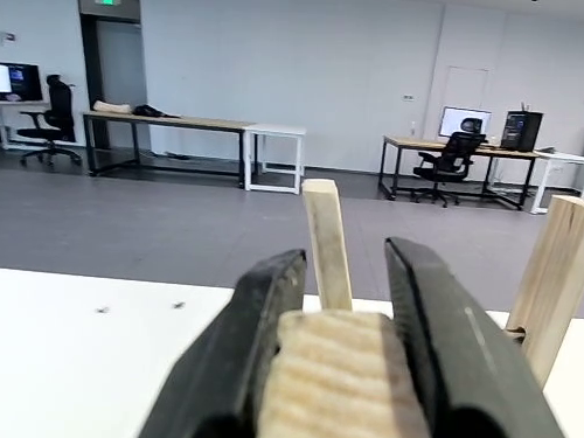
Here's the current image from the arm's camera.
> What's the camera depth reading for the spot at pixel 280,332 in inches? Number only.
3
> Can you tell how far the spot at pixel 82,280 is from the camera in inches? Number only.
18
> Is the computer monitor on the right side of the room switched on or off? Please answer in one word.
On
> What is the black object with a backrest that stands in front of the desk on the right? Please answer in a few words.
An office chair
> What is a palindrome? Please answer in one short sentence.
A palindrome is a word or phrase that reads the same forwards and backwards.
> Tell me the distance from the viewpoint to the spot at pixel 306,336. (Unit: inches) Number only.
3
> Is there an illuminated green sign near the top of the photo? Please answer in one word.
Yes
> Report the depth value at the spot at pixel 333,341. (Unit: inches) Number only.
3
